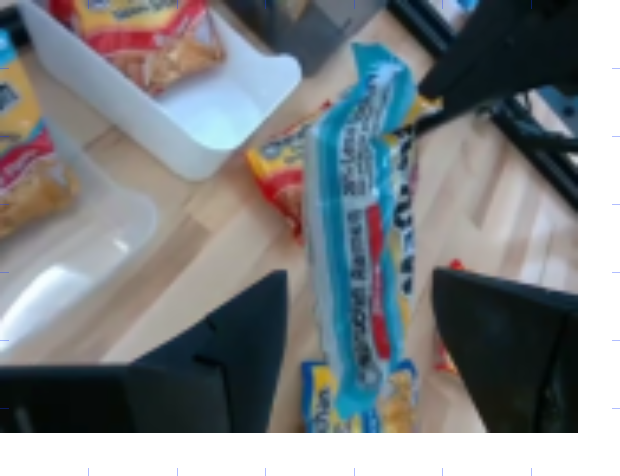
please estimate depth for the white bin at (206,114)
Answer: It's 39.8 centimetres away.
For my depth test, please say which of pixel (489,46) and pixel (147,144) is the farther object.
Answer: pixel (147,144)
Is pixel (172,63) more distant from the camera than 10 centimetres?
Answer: Yes
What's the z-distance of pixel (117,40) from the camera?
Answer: The depth is 31.7 centimetres.
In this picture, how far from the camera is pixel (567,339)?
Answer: Roughly 5.7 centimetres.
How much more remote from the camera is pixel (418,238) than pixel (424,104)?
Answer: My estimate is 34.0 centimetres.
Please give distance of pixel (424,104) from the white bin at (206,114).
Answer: Straight line: 29.8 centimetres.
